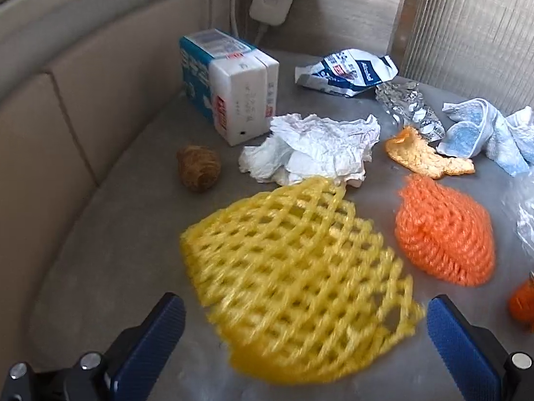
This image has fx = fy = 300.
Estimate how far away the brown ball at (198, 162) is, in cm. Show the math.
True size ≈ 3.1 cm
Endpoints: (198, 145), (198, 193)
Size in the image = 193 - 145 = 48 px
Depth = focal length × true size / size in the image = 300 × 3.1 / 48 = 19.4 cm
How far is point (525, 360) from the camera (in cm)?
6.0
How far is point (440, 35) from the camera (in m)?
0.344
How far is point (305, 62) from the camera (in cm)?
33.0
